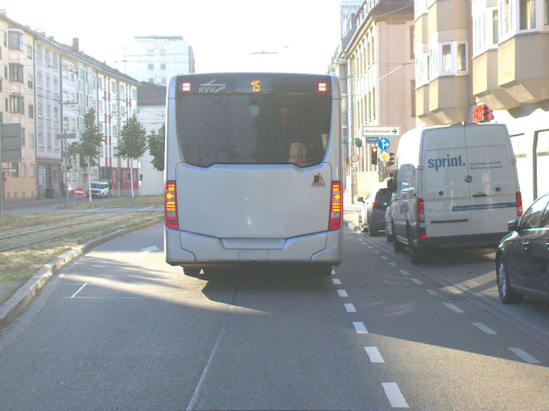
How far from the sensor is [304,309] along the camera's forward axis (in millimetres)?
14626

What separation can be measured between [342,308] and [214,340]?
11.6 feet

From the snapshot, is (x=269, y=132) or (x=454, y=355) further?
(x=269, y=132)

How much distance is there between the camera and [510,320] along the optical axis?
44.5ft

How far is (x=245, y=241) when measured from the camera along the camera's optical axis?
1616 centimetres

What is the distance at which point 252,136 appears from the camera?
16.1 m

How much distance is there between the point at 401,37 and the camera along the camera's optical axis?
71894mm

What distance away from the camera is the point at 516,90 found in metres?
32.2

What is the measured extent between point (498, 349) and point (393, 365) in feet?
4.94

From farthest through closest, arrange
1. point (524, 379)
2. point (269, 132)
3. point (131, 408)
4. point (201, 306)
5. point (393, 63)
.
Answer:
point (393, 63), point (269, 132), point (201, 306), point (524, 379), point (131, 408)

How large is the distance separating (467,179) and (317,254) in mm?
5757

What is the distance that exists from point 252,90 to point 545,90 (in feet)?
52.6

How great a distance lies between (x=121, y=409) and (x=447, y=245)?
535 inches

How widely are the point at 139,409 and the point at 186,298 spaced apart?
792 centimetres

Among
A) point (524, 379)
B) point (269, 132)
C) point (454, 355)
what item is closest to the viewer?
point (524, 379)

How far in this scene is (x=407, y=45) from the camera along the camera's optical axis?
236 ft

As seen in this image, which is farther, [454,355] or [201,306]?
[201,306]

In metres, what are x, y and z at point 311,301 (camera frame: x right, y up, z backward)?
(0.48, -1.27, -15.62)

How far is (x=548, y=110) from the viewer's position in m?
32.3

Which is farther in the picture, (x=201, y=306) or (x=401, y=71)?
(x=401, y=71)

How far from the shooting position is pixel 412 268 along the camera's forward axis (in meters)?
21.6

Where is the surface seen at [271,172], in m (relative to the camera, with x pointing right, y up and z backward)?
(-0.04, 0.44, -16.06)

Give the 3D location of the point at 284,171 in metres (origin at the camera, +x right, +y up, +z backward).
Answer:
(0.13, 0.46, -16.08)
